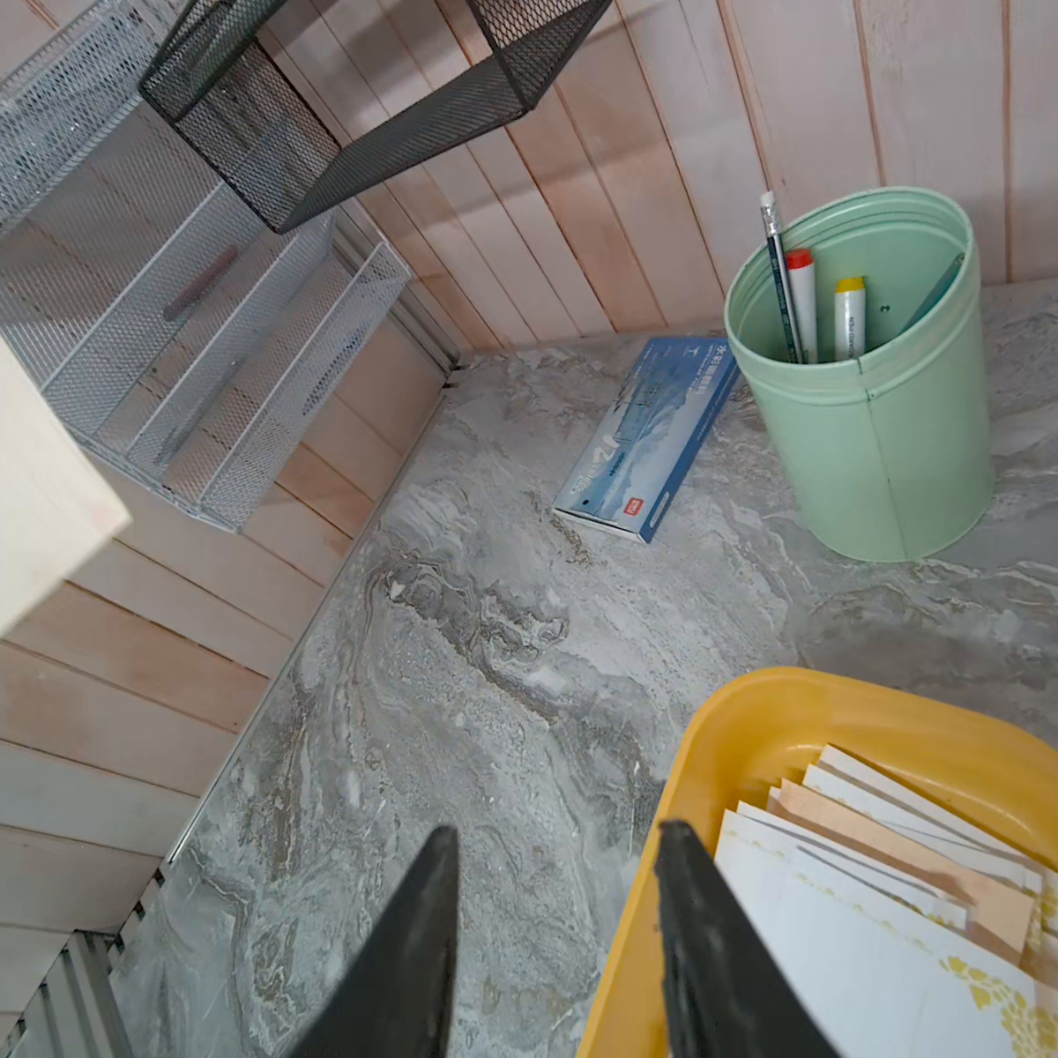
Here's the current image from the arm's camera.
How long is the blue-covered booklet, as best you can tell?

~7.4 inches

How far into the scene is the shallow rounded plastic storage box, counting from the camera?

~12.1 inches

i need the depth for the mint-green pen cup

~10.4 inches

